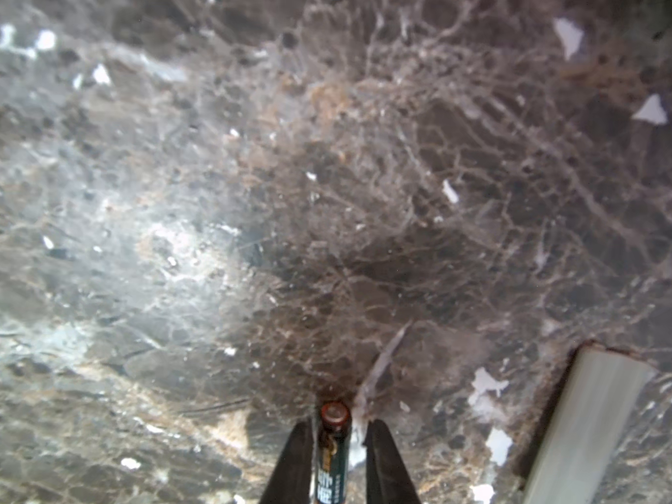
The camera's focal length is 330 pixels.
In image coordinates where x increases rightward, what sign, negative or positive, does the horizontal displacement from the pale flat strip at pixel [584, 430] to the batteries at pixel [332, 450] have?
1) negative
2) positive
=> 1)
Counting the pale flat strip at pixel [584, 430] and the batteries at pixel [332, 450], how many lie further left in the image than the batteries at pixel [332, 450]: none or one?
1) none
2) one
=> 1)
